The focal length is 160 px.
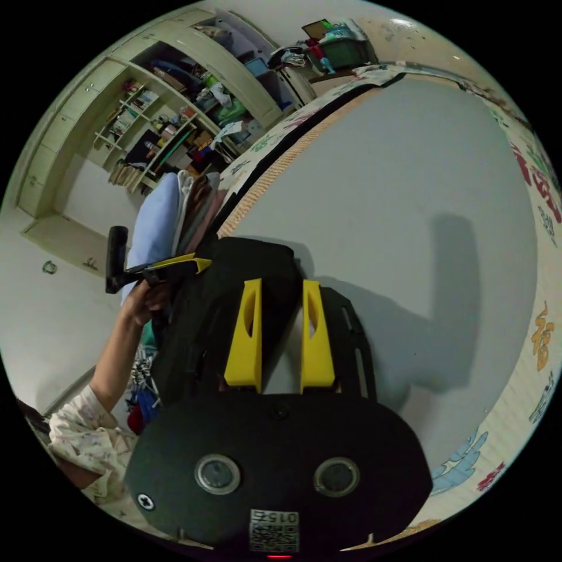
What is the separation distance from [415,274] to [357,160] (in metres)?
0.217

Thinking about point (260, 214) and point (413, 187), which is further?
point (260, 214)

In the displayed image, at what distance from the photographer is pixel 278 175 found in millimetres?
314

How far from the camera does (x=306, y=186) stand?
0.253 metres

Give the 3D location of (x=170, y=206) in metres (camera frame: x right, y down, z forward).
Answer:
(-0.290, -0.204, 0.352)

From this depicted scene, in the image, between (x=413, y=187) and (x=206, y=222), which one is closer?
(x=413, y=187)

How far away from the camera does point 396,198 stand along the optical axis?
16.0 centimetres

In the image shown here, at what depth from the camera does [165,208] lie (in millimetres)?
346

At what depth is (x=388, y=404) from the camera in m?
0.102

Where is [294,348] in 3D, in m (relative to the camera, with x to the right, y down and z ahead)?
(0.016, 0.069, 0.167)

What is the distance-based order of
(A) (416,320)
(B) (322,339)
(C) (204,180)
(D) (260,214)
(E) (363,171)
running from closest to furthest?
(B) (322,339), (A) (416,320), (E) (363,171), (D) (260,214), (C) (204,180)

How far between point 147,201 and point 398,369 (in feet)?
2.313

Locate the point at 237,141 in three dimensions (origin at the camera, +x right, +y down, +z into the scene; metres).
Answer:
(-0.591, -1.992, 1.759)

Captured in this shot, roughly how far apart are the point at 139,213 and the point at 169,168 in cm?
203.4

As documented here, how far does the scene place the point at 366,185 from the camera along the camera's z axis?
7.47 inches

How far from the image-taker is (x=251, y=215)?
310 millimetres

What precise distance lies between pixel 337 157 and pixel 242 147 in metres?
2.343

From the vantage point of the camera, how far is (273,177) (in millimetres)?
325

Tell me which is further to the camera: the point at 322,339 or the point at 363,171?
the point at 363,171

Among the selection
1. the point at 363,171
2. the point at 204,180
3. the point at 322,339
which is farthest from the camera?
the point at 204,180

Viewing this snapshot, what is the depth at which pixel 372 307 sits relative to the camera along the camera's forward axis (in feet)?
0.469

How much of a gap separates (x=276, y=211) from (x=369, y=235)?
0.543 ft

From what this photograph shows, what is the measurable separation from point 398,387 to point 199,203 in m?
0.550
